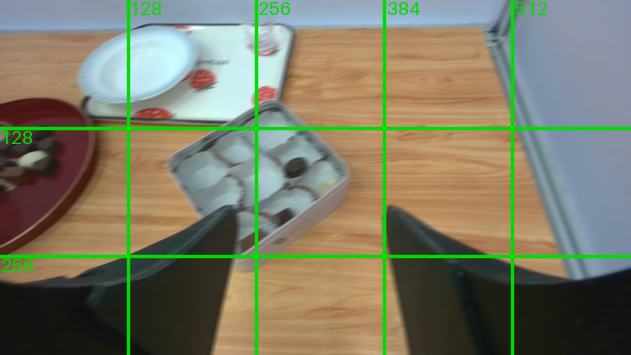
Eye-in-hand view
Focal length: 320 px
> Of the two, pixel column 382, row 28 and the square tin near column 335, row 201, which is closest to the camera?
the square tin near column 335, row 201
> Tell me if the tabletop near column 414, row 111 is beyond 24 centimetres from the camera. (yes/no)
yes
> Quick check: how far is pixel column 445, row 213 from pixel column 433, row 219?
1.9 centimetres
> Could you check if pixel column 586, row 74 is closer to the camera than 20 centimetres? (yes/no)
no
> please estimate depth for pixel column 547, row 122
52.9 centimetres
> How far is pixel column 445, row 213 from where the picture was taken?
42.2 centimetres
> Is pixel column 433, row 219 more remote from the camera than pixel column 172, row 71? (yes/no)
no
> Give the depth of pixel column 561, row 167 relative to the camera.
49.2 centimetres
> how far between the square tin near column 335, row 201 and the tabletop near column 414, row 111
22.4 centimetres
